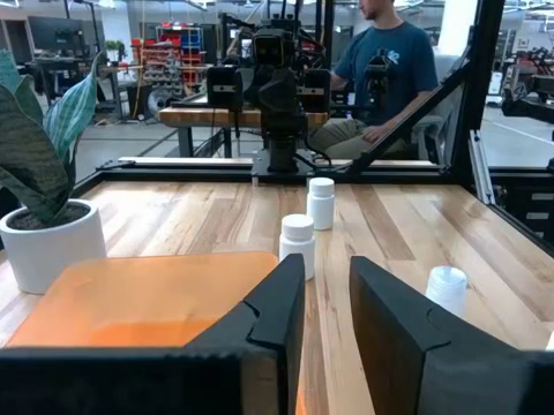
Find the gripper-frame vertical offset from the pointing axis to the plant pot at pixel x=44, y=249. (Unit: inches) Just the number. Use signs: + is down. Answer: 4.4
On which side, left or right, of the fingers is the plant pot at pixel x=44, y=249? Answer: left
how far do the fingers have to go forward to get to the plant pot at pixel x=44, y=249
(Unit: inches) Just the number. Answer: 9.7
